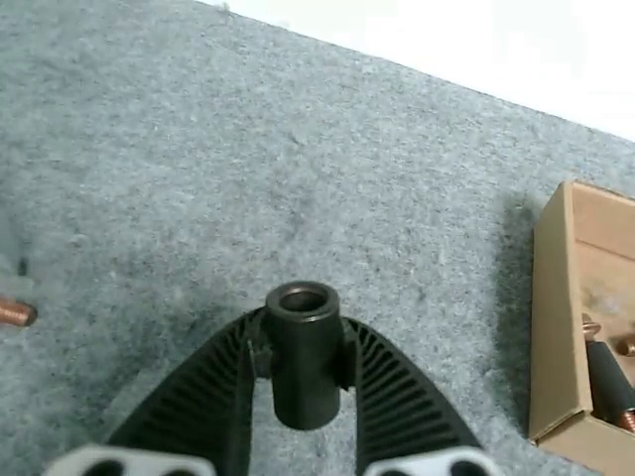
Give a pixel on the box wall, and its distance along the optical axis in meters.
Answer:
[556,297], 0.220 meters

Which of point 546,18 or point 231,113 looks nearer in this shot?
point 231,113

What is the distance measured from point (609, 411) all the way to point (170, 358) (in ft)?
0.642

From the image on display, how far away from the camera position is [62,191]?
0.247 m

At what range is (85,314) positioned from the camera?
0.202m

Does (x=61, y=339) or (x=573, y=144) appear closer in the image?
(x=61, y=339)

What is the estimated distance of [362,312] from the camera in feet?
0.749

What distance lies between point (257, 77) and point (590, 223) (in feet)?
0.872

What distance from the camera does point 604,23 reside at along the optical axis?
347 mm

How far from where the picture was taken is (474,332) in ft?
0.762

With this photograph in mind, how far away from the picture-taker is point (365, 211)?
28.0cm

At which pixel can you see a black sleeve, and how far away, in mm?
(303, 369), 115 mm

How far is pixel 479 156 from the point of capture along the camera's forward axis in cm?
34.3

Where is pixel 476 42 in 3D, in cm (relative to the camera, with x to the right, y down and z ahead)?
(12.6, -16.9, 38.6)

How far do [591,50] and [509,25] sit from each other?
6.8 centimetres

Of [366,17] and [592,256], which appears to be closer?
[592,256]

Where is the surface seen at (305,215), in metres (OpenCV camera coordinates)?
(-0.015, -0.014, 0.267)

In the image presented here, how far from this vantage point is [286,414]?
12.4 cm

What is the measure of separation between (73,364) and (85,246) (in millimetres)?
64
